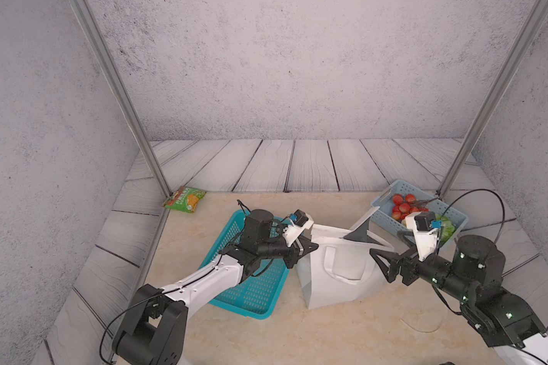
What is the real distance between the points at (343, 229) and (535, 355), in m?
0.438
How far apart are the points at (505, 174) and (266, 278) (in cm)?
83.9
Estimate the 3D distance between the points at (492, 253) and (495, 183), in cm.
64.0
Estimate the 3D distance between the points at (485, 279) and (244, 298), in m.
0.676
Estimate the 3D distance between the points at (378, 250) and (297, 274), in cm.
40.3
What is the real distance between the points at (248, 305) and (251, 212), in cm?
37.6
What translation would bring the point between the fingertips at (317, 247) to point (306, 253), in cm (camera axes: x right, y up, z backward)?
-3.1, -1.4, 1.7
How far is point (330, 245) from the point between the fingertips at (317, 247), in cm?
3.9
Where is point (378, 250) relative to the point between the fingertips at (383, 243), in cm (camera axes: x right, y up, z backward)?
-2.7, -1.0, 4.9
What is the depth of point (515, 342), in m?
0.430
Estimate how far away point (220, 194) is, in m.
1.251
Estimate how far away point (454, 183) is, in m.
1.201
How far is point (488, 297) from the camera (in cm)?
48.7
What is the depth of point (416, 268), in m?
0.579
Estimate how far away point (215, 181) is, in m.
1.240
